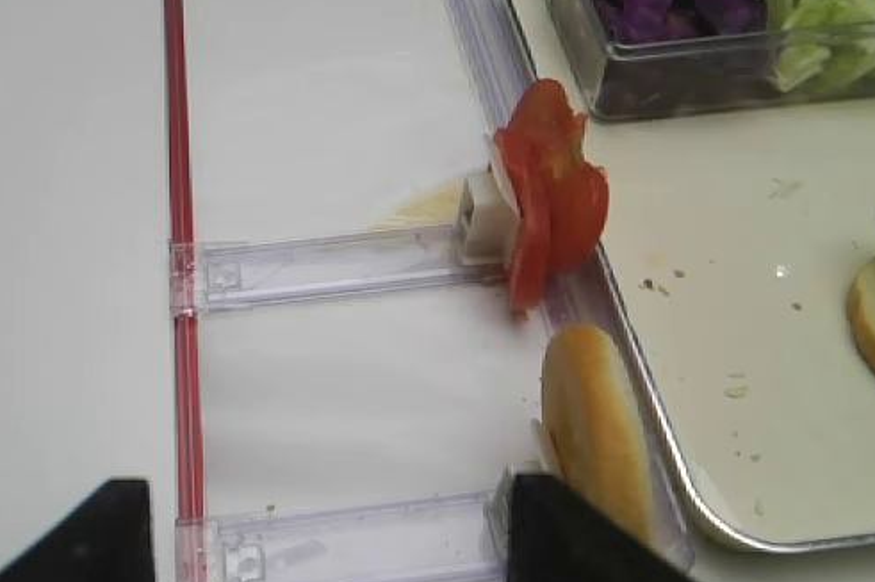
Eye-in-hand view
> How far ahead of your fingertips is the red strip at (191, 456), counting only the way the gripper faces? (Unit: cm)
21.0
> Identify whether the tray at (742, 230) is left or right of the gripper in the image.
right
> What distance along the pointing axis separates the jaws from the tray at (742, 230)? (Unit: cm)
29.4
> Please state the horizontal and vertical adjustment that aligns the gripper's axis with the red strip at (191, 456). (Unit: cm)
left 5.4 and down 10.5
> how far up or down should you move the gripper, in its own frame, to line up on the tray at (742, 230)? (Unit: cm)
down 3.3
